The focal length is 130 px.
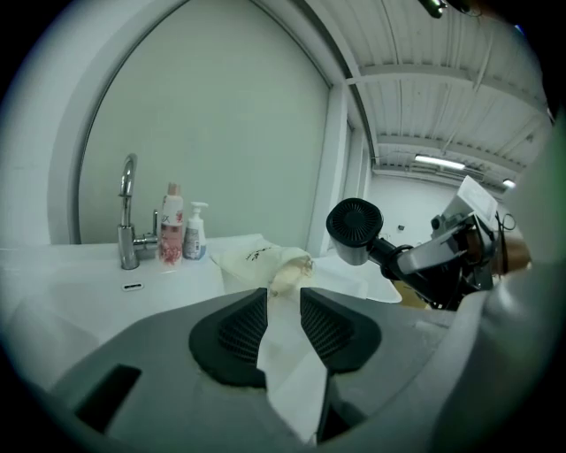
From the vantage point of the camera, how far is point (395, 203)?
3101 mm

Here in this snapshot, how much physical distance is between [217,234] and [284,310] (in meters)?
0.49

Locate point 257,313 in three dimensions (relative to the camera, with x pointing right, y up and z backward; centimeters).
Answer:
(-1.8, -6.3, -8.3)

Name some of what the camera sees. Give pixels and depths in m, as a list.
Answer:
- hair dryer (354, 231): 0.158 m
- bag (266, 261): 0.340 m

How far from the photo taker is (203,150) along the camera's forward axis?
0.48 metres

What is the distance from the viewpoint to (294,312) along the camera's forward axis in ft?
0.91

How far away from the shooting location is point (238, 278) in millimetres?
348

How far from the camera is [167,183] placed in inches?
15.83

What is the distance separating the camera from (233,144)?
0.57 metres

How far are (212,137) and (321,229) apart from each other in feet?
3.83

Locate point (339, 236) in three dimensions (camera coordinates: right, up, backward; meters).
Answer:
(0.072, -0.016, -0.165)

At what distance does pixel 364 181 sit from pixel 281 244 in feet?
8.40

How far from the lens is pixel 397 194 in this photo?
121.07 inches

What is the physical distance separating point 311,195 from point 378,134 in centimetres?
264.4

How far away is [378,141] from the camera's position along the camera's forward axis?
2287mm

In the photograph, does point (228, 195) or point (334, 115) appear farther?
point (334, 115)

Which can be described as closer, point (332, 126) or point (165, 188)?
point (165, 188)

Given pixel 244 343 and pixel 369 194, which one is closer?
pixel 244 343
